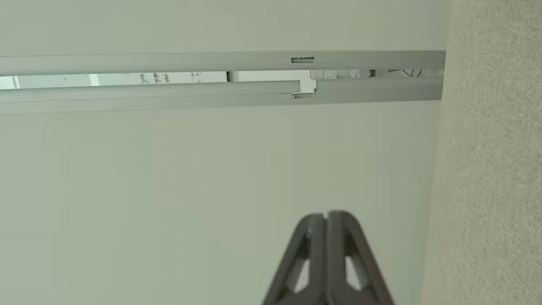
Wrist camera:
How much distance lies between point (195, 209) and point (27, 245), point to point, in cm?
26.6
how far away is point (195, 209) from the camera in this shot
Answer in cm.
80.8
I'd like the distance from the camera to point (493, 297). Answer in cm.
30.6
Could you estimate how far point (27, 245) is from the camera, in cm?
79.8
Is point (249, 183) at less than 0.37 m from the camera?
No.
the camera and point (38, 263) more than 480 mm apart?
Yes.
